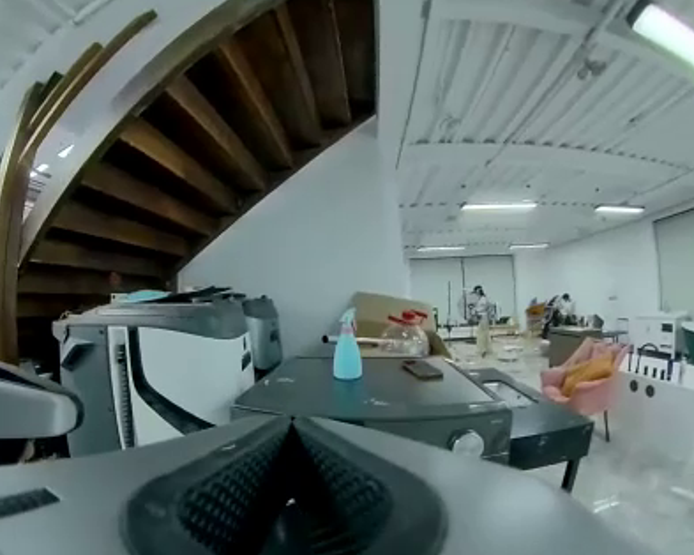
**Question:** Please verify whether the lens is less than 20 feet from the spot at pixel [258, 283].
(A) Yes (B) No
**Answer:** A

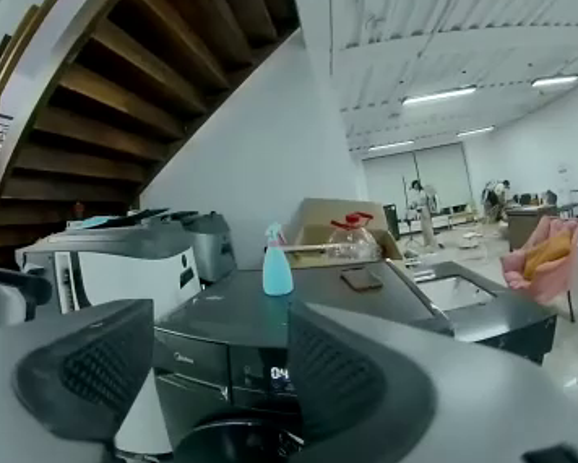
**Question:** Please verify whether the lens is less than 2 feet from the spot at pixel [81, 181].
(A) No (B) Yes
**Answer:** A

